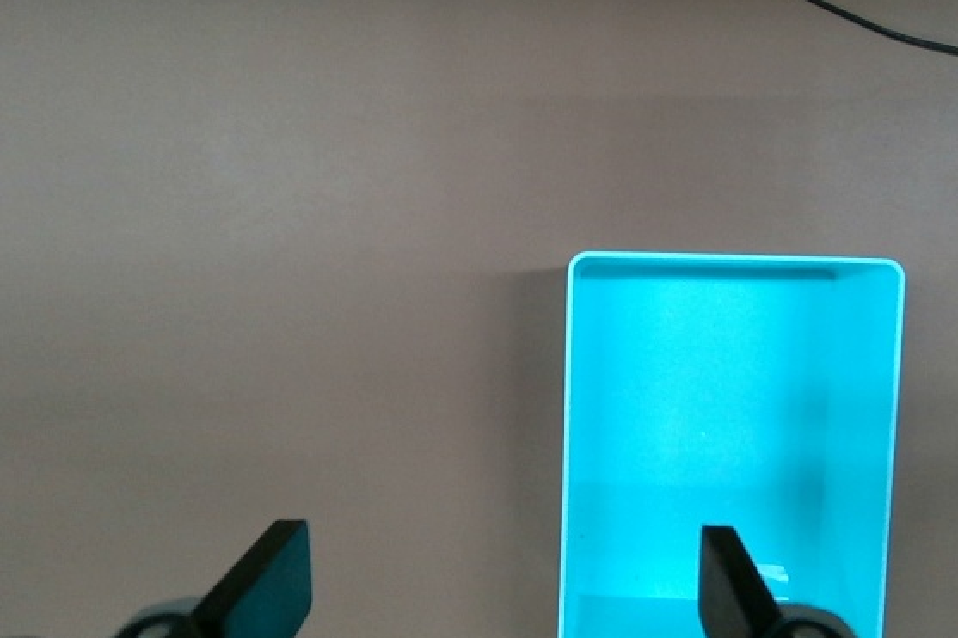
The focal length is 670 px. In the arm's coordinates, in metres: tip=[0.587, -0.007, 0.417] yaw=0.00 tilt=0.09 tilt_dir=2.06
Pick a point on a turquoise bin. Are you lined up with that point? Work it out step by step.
Turquoise bin: at (731, 379)
Spot straight below the gripper: (557, 343)
Gap right in the picture ≈ 0.152 m
Gap up in the picture ≈ -0.033 m
Picture right, in the arm's axes = (cos(yaw), sin(yaw)) = (cos(0.00), sin(0.00)) = (1.000, 0.000)
Picture up, in the arm's axes = (-sin(yaw), cos(yaw)) = (0.000, 1.000)
Move = gap right · picture right + gap up · picture up = 0.152 · (1.000, 0.000) + (-0.033) · (0.000, 1.000) = (0.152, -0.033) m
Target = tip + move = (0.587, -0.007) + (0.152, -0.033) = (0.739, -0.040) m
Length of the move = √(0.152² + (-0.033)²) = 0.156 m
Lined up (within 0.02 m)? 0.156 ≥ 0.02, so no
